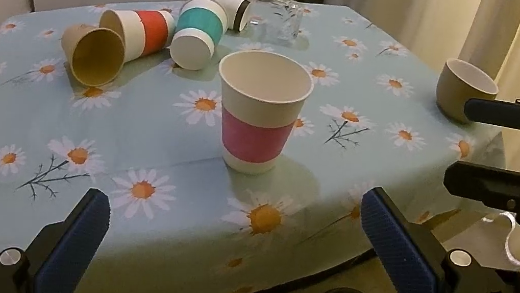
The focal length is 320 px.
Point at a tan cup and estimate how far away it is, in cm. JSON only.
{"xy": [461, 81], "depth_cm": 35.9}
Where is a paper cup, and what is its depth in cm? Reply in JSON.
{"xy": [265, 88], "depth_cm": 27.5}
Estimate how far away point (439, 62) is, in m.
0.93
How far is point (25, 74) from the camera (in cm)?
35.3
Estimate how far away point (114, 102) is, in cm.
33.4
